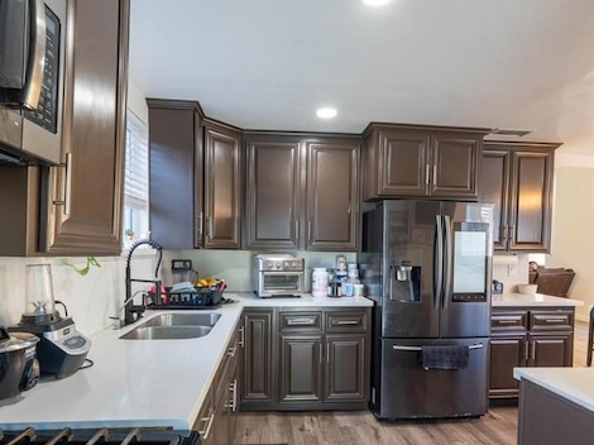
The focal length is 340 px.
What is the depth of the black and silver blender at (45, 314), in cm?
113.7
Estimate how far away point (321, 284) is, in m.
3.188
